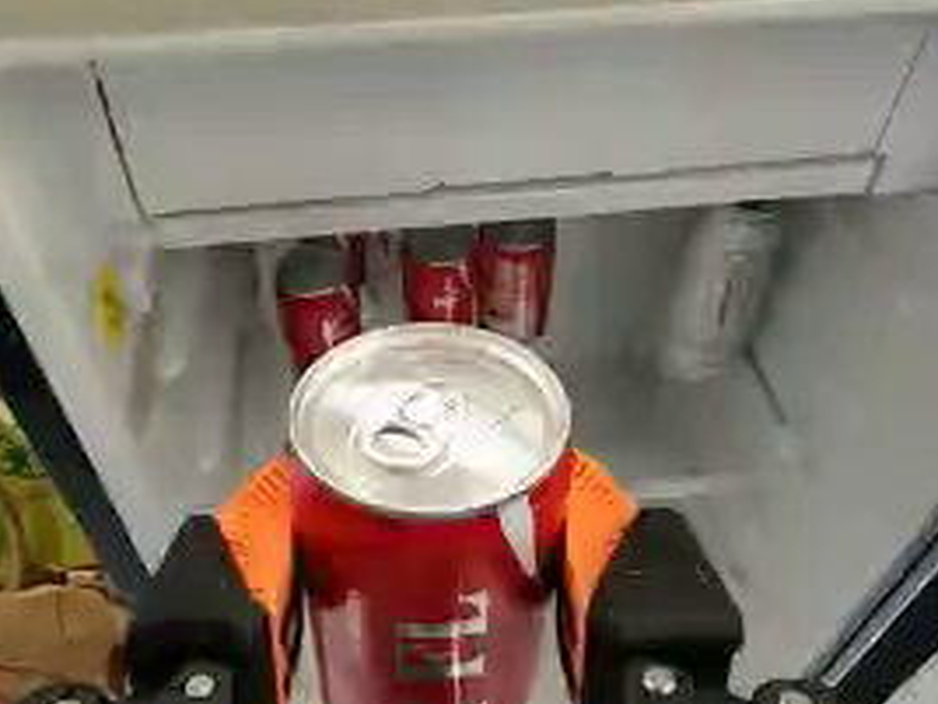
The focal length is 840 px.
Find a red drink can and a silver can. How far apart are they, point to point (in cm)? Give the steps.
Red drink can: at (439, 253), depth ~ 57.0 cm
Silver can: at (726, 271), depth ~ 54.5 cm
Offset across the image ~ 18.7 cm
Depth offset = 57.0 - 54.5 = 2.5 cm
Distance = sqrt(offset across the image**2 + depth offset**2) = sqrt(18.7**2 + 2.5**2) = 18.9 cm
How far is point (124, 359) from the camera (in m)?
0.343
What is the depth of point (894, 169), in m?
0.378
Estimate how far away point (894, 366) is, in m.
0.452
